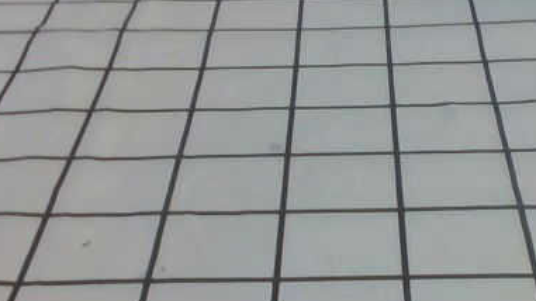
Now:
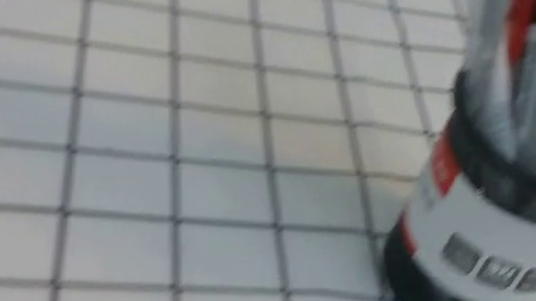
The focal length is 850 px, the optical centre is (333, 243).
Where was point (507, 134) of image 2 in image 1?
out of view
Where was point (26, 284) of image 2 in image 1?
[456, 25]
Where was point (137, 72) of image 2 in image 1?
out of view
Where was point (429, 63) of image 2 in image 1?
out of view
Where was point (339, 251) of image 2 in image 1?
out of view
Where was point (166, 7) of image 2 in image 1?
out of view
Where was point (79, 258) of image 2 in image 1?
[489, 11]
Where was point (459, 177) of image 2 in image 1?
out of view
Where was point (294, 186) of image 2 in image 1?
out of view
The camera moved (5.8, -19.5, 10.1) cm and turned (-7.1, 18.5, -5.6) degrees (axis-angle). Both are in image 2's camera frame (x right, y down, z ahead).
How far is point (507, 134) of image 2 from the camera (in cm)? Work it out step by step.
Same point in image 1: out of view, so can't triangulate
Estimated depth ≈ 35.1 cm
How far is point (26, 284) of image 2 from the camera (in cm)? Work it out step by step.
Same point in image 1: (456, 25)
Lens distortion: small
Without the rotation = (456, 25) rotated by (7.1, -18.5, 5.6) degrees = (206, -93)
Shift in y = -93 − 284 = -377 px
Pixels from centre = -93 − 243 = -336 px
Depth = (focal length × move down − pixels from centre × move ahead) / shift = (850 × (-19.5) − (-336) × 10.1) / (-377) = (-16575 − (-3393.6)) / (-377) = -13181.4 / (-377) = 35.0 cm
